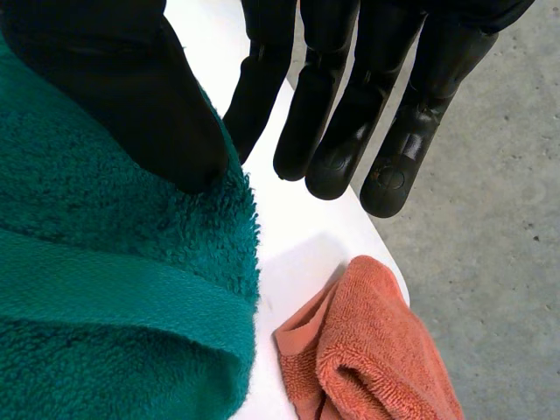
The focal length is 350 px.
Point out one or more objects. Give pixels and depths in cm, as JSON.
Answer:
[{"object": "folded orange terry towel", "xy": [375, 349], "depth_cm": 21.1}]

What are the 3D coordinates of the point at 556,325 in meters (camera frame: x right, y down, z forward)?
(0.450, 0.191, 0.549)

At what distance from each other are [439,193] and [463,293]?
7.21 inches

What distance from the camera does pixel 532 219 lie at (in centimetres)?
51.6

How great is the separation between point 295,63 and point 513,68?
315mm

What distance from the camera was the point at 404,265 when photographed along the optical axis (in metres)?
0.611

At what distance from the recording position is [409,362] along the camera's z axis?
9.12 inches

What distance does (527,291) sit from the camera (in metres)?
0.550

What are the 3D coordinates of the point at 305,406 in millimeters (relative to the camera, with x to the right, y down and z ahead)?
(19, 130, 224)

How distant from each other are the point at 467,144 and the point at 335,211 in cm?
23.6

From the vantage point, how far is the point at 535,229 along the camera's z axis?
1.701 ft

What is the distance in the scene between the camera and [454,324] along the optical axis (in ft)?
2.003

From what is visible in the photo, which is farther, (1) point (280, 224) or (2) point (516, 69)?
(2) point (516, 69)

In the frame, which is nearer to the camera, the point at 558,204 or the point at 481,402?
the point at 558,204

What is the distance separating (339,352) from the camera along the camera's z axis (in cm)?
19.9

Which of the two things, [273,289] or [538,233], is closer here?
[273,289]

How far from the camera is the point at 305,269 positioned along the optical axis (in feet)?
1.070

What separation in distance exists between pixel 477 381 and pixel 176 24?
0.744 meters
